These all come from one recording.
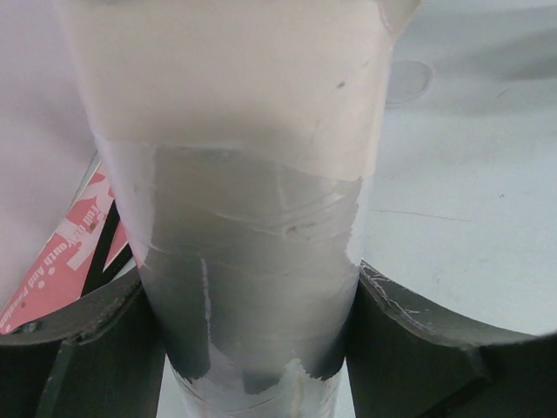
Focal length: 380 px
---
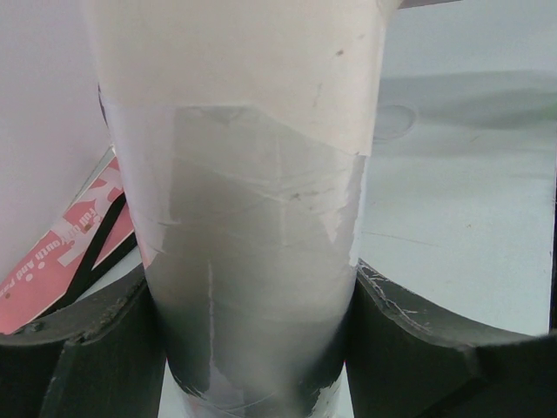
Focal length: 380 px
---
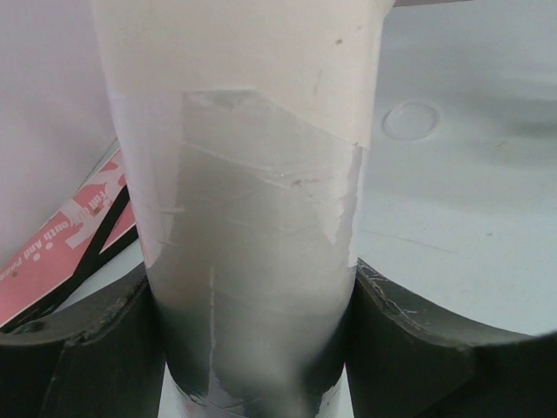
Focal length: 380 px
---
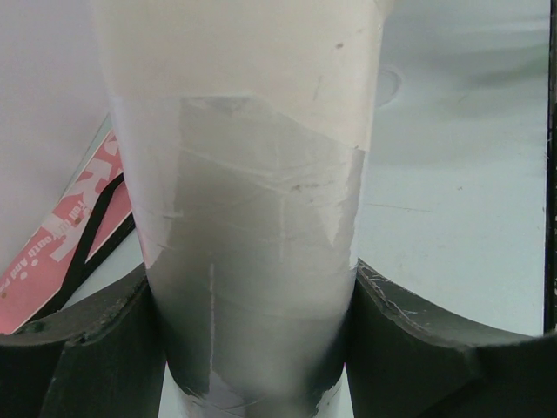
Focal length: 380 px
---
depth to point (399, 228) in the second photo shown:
0.416 meters.
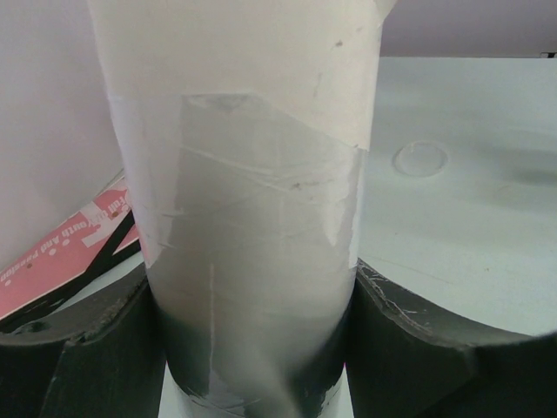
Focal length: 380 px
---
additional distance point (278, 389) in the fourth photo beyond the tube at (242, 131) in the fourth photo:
0.036 meters.
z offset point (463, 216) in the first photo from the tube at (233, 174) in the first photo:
0.291 meters.
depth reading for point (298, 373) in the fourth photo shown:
0.104 meters.
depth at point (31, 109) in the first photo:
0.585 meters.
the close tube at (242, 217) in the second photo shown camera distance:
0.073 meters.
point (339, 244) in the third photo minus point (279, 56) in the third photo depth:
0.027 meters.
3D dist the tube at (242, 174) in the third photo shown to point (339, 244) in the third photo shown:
0.032 meters.
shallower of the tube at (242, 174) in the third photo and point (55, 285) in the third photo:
The tube at (242, 174) in the third photo.
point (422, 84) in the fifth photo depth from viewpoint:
0.633 meters.
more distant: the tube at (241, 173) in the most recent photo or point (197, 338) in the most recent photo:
Point (197, 338) in the most recent photo.
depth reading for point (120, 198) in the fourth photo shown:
0.564 meters.
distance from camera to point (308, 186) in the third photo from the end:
0.074 meters.
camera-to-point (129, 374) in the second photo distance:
0.089 meters.
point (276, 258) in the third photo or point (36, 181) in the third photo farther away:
Point (36, 181) in the third photo.
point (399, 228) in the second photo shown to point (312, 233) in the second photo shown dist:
0.359 meters.
